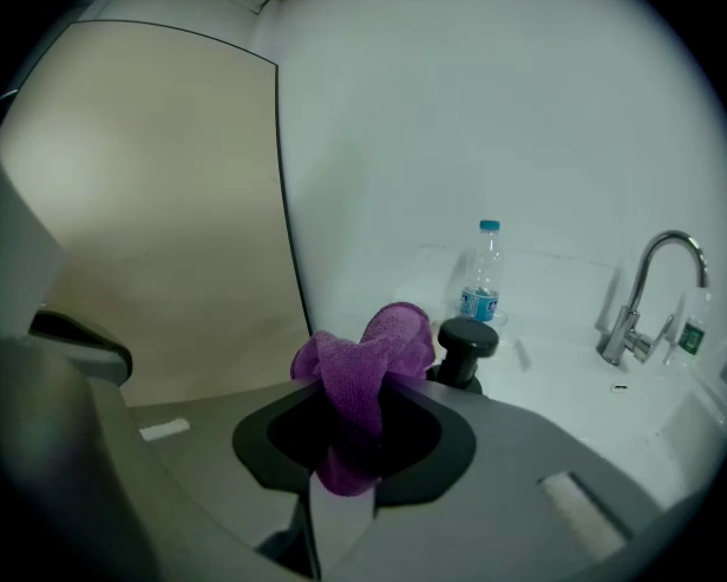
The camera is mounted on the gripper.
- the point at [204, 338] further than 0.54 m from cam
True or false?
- False
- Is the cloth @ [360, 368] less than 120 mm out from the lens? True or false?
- True
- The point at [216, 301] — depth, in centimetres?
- Depth: 37.5 cm.
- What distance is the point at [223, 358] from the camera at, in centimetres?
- Its depth is about 38.0 cm.
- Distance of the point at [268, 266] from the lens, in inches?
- 19.1 in, roughly.
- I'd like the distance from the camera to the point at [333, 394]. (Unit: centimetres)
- The point at [333, 394] sits about 7.6 cm away.
